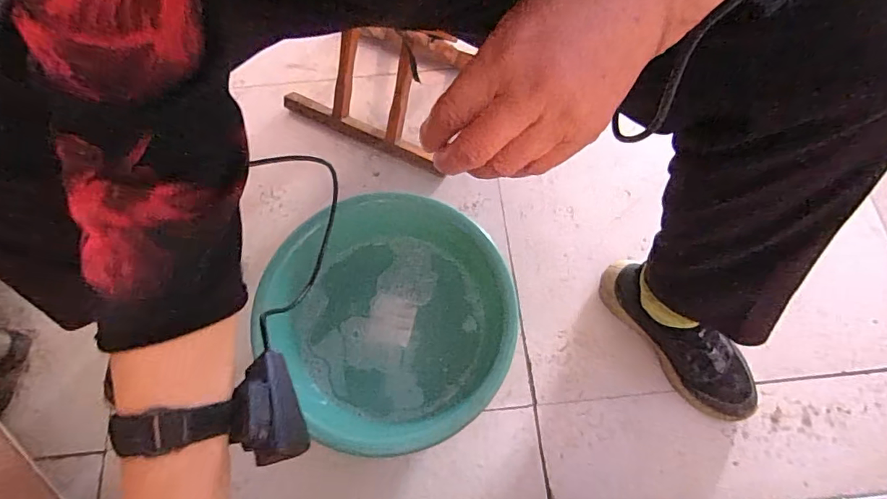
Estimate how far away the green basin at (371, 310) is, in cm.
67.1
